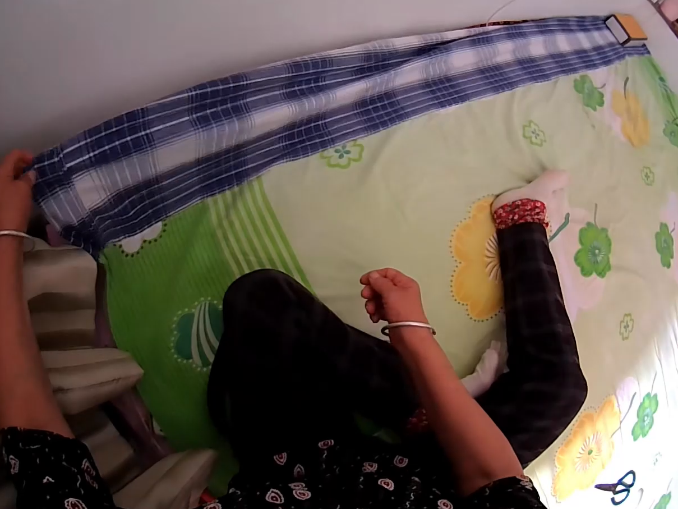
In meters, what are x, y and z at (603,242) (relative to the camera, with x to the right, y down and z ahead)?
(0.650, -0.028, 0.675)

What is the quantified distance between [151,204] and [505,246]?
633 millimetres

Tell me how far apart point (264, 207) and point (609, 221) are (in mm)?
833

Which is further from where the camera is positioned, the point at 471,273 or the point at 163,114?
the point at 471,273

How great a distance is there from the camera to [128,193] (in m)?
0.440

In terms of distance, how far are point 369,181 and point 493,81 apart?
1.455 feet

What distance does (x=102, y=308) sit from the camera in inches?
18.47

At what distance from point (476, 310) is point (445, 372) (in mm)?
273

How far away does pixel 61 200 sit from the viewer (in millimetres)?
341

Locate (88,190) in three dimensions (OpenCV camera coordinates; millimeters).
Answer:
(-342, -84, 375)

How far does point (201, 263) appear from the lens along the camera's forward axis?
1.800 feet

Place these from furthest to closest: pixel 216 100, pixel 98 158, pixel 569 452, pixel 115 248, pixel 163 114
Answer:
pixel 569 452, pixel 115 248, pixel 216 100, pixel 163 114, pixel 98 158

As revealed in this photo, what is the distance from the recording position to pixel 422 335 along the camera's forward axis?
1.285 feet

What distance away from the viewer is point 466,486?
0.998 feet

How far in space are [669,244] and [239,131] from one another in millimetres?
1253

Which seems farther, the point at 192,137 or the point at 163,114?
the point at 192,137

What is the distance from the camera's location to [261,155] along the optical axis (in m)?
0.595

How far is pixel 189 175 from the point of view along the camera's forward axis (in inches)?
20.22

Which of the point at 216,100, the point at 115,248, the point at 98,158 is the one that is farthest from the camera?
the point at 115,248

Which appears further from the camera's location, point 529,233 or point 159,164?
point 529,233

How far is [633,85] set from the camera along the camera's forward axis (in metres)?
0.848

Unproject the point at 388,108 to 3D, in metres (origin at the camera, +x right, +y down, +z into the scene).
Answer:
(0.097, -0.295, 0.654)

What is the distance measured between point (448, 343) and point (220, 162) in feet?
1.665
